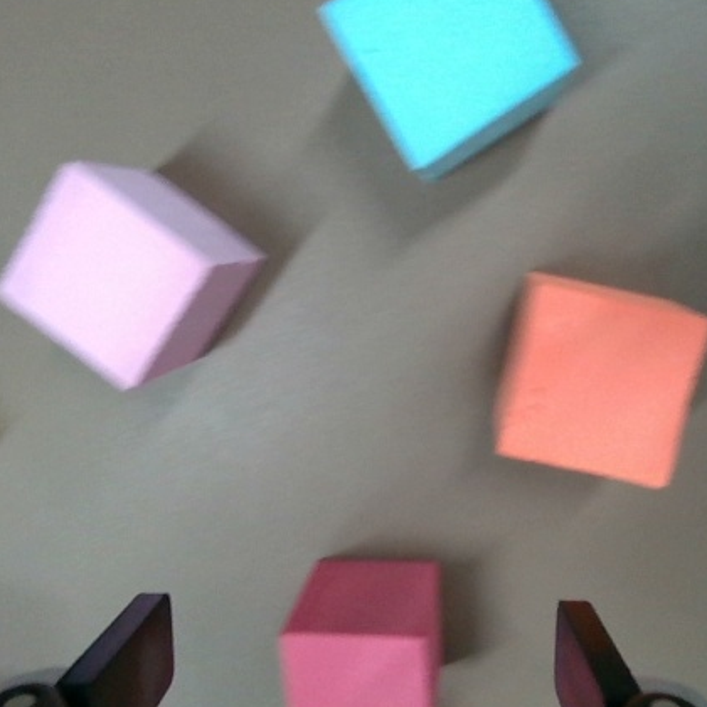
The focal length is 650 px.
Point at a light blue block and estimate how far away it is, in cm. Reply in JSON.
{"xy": [458, 58], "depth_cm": 20.5}
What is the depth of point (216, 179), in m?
0.284
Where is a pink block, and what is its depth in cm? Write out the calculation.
Position in the image: (125, 270)
Opposite edges: (39, 208), (214, 336)
Size in the image = √((214 - 39)² + (336 - 208)²) = 217 px
Real size ≈ 8.4 cm
Depth = focal length × real size / size in the image = 650 × 8.4 / 217 = 25.2 cm
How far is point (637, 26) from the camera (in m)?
0.251
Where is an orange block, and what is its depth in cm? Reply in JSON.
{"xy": [605, 361], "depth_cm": 22.3}
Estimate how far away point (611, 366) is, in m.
0.223
